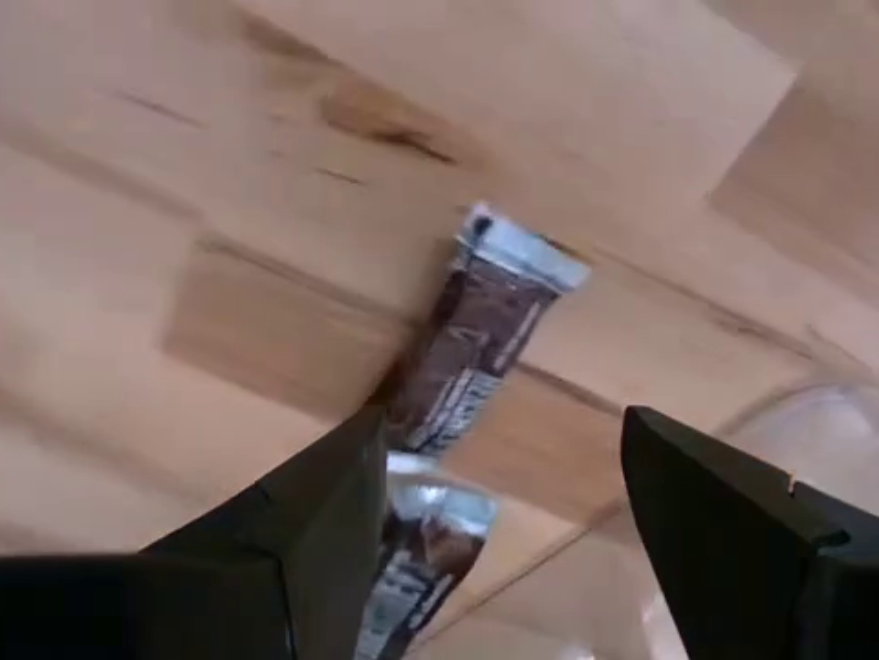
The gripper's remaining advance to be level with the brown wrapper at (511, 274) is 4.4cm.
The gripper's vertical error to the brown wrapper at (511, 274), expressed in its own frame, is 1.8cm up.
